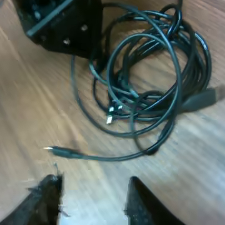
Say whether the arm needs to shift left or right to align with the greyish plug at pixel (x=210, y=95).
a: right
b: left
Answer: a
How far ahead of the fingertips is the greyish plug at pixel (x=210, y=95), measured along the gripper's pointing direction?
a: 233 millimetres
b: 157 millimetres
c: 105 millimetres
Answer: c
